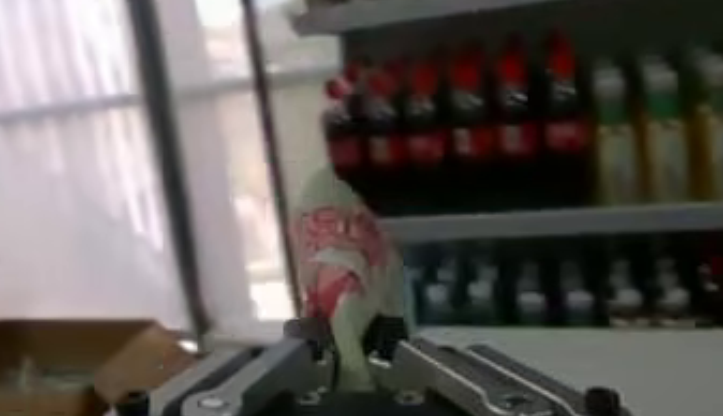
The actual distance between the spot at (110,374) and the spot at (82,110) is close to 0.79 m.
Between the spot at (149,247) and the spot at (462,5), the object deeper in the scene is the spot at (149,247).
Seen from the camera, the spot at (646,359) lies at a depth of 0.57 m.
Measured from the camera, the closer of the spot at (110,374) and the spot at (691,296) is the spot at (691,296).
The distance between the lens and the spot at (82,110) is 2.08 m.
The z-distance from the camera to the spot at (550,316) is 1.23 m.
